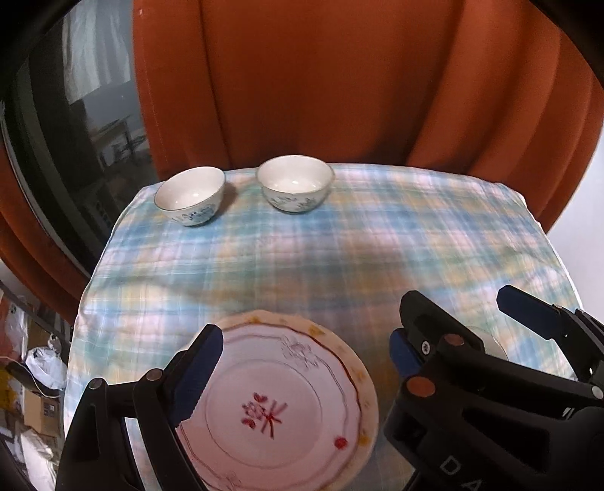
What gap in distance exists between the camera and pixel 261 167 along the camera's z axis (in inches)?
14.23

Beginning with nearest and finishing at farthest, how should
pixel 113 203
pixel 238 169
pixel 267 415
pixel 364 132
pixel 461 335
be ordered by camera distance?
1. pixel 461 335
2. pixel 267 415
3. pixel 364 132
4. pixel 238 169
5. pixel 113 203

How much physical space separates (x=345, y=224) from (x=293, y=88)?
28.2cm

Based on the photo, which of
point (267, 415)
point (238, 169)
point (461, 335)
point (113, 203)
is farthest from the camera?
point (113, 203)

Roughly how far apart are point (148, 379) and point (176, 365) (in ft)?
0.04

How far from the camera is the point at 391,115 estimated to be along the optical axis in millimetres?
402

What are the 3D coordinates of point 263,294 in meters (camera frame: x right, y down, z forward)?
(-0.053, 0.039, 0.298)

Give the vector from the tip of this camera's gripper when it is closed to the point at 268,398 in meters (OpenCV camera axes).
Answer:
(-0.034, 0.095, 0.067)

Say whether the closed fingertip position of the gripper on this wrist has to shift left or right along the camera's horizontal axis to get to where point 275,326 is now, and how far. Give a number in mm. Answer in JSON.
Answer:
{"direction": "left", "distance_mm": 29}

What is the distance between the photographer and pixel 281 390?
20.2 cm

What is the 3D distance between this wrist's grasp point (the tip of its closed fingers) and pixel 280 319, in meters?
0.11

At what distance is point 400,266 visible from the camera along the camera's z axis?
33.5 cm

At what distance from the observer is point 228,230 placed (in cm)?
36.7

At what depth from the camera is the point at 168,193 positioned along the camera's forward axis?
34.1 cm

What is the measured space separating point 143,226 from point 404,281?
18.70 inches

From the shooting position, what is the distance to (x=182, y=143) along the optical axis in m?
0.41

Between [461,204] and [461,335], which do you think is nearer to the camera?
[461,335]

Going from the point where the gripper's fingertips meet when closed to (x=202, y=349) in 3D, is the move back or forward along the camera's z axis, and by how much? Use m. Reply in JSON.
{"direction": "back", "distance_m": 0.040}

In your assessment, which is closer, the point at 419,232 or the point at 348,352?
the point at 348,352

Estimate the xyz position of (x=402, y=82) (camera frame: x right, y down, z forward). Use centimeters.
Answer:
(19.9, -36.5, 33.1)

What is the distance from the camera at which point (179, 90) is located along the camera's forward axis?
0.985 ft

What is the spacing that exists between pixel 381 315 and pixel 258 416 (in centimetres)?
19.1

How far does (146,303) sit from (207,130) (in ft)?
1.13

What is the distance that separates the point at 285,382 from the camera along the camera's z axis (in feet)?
0.68

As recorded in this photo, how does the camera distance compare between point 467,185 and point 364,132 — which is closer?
point 364,132

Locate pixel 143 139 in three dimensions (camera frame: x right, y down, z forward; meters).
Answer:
(-1.589, -1.227, 1.636)

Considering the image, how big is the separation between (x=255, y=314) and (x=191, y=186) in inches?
10.94
